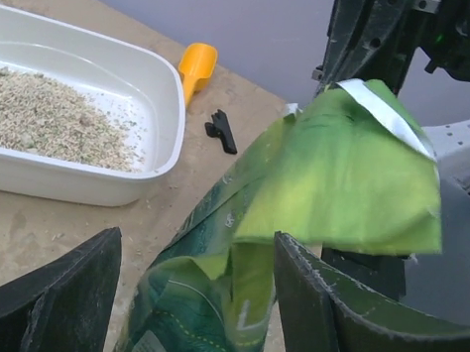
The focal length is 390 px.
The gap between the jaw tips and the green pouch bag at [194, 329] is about 96 mm.
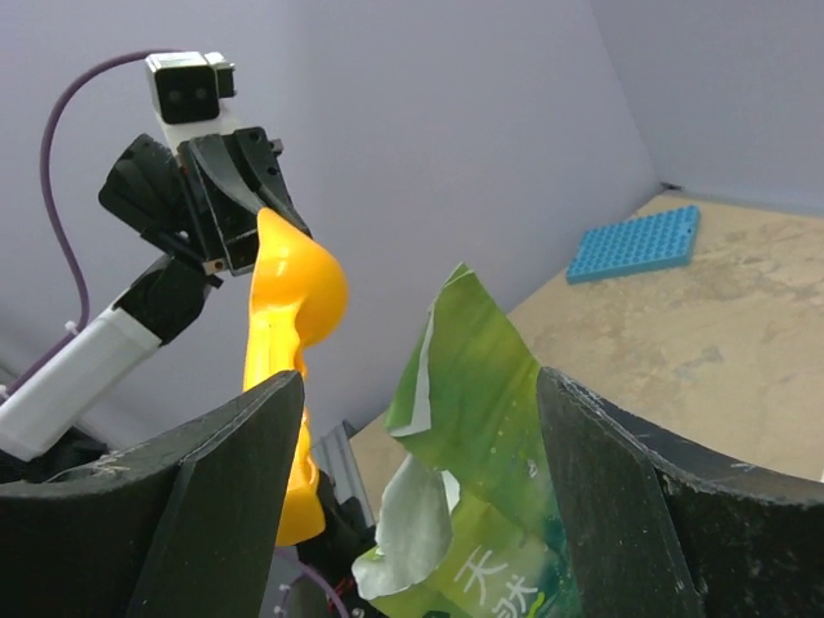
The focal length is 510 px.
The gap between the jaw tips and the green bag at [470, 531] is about 213 mm.
